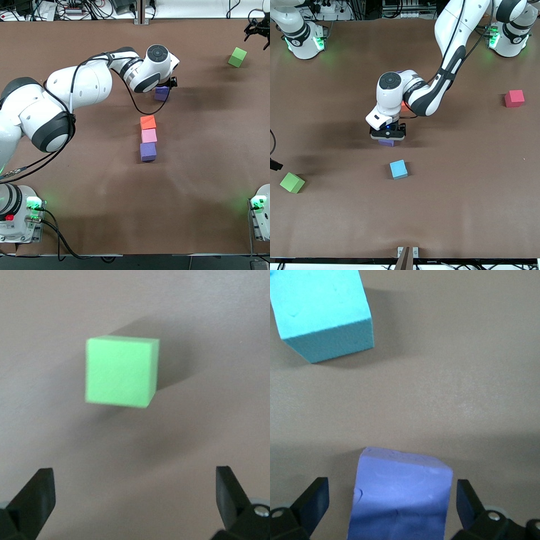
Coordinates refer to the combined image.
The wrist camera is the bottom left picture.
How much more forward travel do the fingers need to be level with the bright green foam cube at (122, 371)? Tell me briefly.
Around 99 millimeters to go.

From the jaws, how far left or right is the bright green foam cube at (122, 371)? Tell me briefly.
Something like 18 millimeters left.

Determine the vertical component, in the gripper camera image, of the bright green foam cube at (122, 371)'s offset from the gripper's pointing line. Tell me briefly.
Looks like 47 millimeters up.

